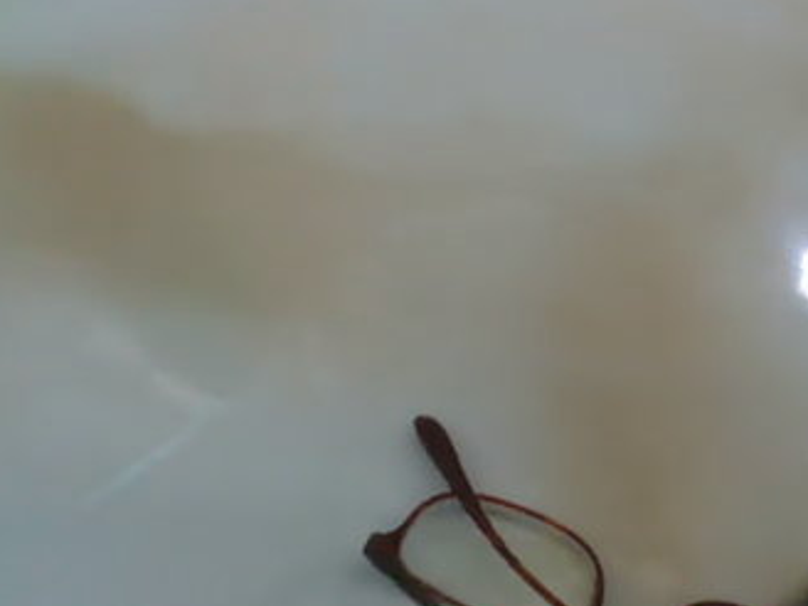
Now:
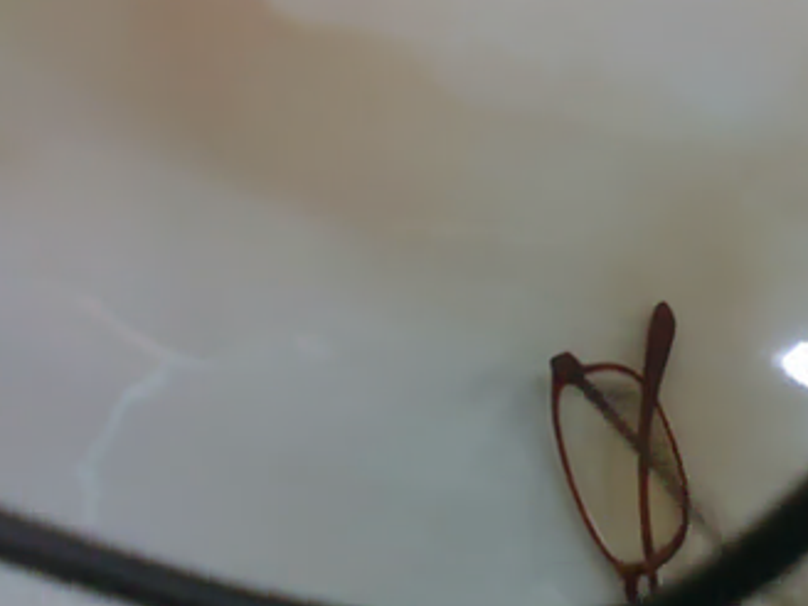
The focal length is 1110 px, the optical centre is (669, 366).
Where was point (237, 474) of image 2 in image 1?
[222, 573]
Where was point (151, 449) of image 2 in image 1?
[133, 566]
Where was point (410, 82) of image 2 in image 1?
[309, 156]
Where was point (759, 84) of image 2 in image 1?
[661, 85]
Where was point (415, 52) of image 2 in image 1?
[308, 126]
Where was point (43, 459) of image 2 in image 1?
[30, 596]
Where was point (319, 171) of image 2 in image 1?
[237, 263]
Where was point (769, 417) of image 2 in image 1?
[737, 412]
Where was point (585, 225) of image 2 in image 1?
[513, 261]
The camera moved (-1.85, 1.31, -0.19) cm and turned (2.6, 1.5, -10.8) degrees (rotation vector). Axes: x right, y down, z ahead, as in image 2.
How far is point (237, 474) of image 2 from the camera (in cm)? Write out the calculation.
In image 1: (222, 573)
Lens distortion: small
Corrected for the turn = (222, 573) rotated by (-2.6, -1.5, 10.8) degrees = (148, 536)
Shift in x = 148 - 237 = -89 px
Pixels from centre = 148 - 669 = -521 px
Depth = (focal length * move right - pixels from centre * move ahead) / shift = (1110 * (-1.85) - (-521) * (-0.19)) / (-89) = (-2053.5 - 98.99) / (-89) = -2152.49 / (-89) = 24.2 cm
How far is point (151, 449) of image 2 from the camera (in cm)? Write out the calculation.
In image 1: (133, 566)
Lens distortion: small
Corrected for the turn = (133, 566) rotated by (-2.6, -1.5, 10.8) degrees = (59, 512)
Shift in x = 59 - 151 = -92 px
Pixels from centre = 59 - 669 = -610 px
Depth = (focal length * move right - pixels from centre * move ahead) / shift = (1110 * (-1.85) - (-610) * (-0.19)) / (-92) = (-2053.5 - 115.9) / (-92) = -2169.4 / (-92) = 23.6 cm
